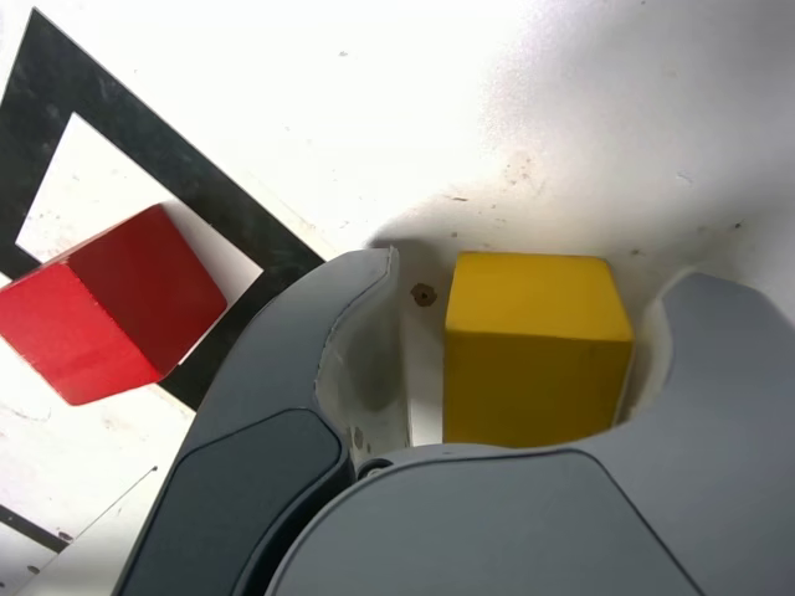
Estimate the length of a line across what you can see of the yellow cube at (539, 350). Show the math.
Real span ≈ 3.9 cm
Edges: (443, 347), (631, 354)
Apparent span = √((631 - 443)² + (354 - 347)²) = 188 px
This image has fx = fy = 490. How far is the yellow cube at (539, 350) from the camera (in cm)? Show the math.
Distance from the camera = focal length · real span / apparent span = 490 · 3.9 / 188 = 10.2 cm
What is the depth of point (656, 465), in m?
0.058
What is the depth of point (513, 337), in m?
0.105
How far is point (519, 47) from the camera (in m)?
0.111
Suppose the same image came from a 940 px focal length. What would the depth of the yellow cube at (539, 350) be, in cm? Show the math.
Distance from the camera = focal length · real span / apparent span = 940 · 3.9 / 188 = 19.5 cm
